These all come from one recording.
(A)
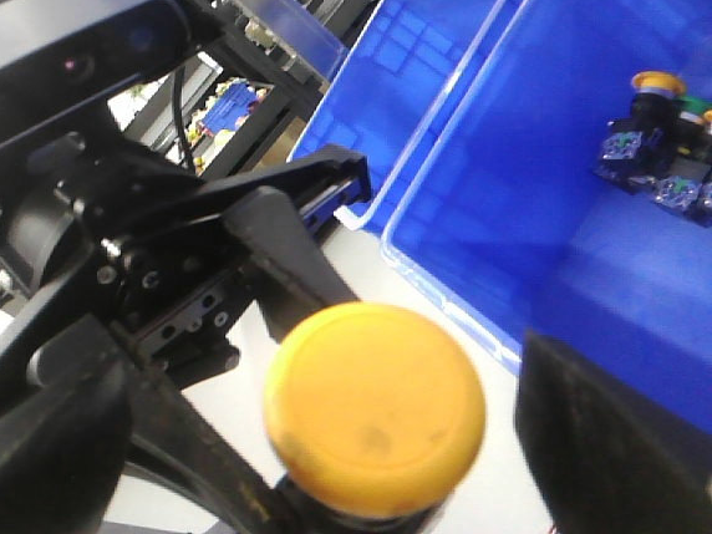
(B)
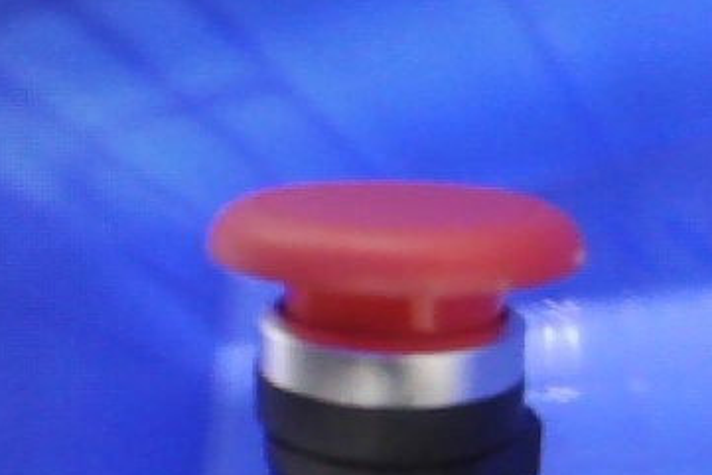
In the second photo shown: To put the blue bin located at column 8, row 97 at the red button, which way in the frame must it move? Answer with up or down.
Down
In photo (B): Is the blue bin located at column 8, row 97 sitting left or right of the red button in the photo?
Left
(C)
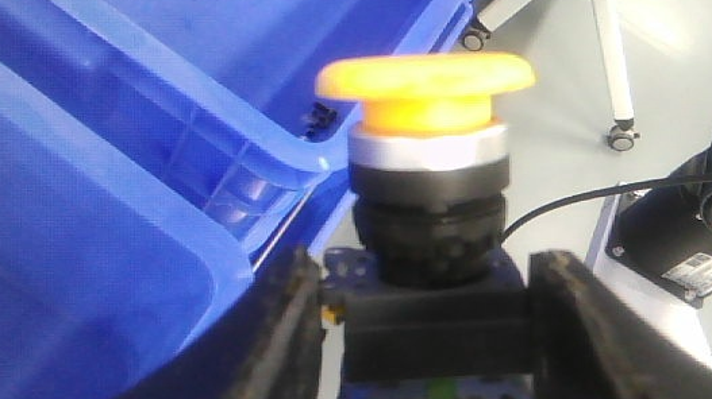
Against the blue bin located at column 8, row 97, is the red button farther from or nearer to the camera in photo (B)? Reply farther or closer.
Closer
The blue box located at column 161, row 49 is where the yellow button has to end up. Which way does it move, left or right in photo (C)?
Left
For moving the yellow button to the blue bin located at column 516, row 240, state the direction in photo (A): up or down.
Up
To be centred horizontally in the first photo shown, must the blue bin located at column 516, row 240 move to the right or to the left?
Left
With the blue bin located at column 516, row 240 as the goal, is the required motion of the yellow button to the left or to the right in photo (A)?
Right
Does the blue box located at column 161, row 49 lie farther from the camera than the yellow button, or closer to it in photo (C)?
Farther
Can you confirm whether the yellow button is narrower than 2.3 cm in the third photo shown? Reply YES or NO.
YES
